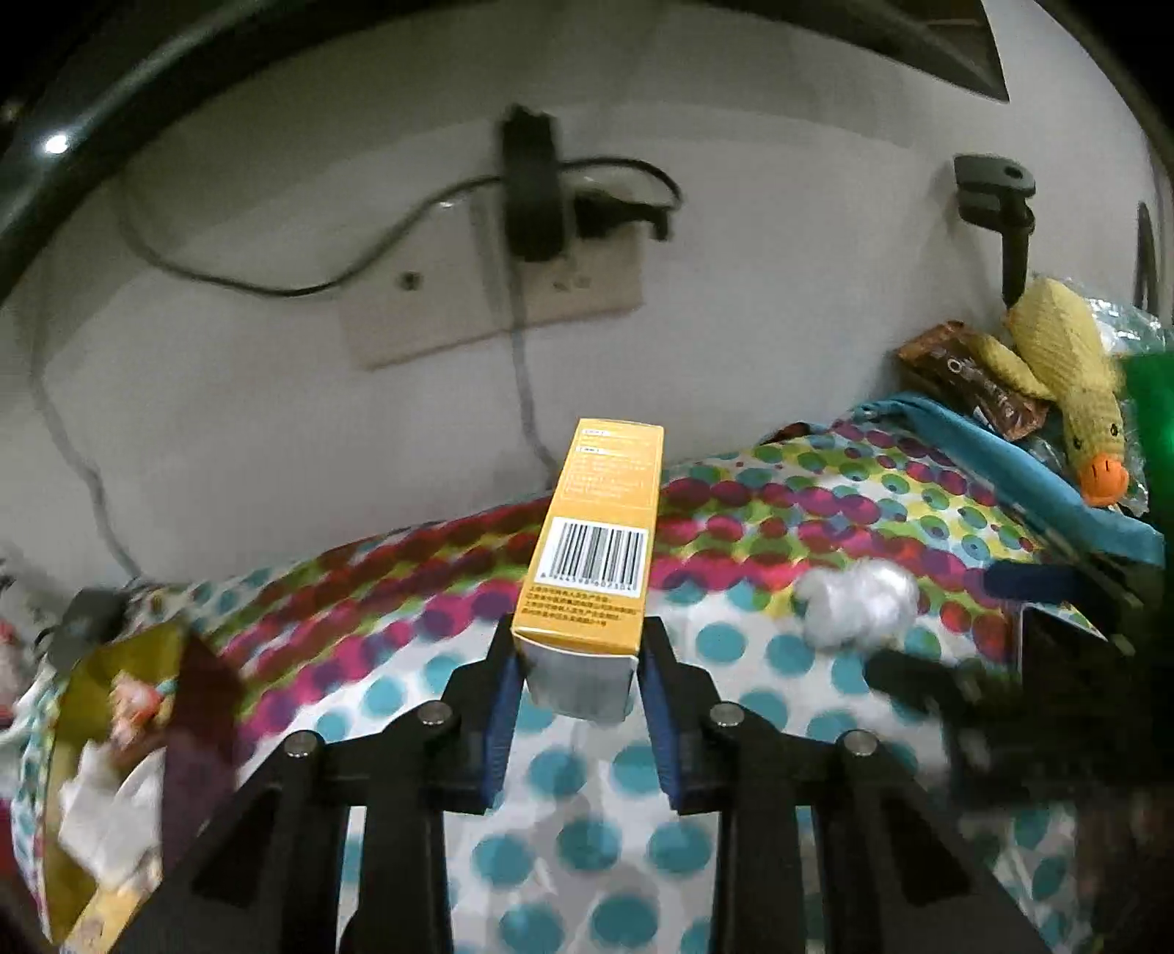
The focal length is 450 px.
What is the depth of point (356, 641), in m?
0.228
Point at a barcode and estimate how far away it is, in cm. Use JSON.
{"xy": [601, 558], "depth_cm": 11.3}
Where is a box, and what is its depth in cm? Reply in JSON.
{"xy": [580, 604], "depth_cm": 10.3}
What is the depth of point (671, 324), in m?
0.263
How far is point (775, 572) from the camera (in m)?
0.230
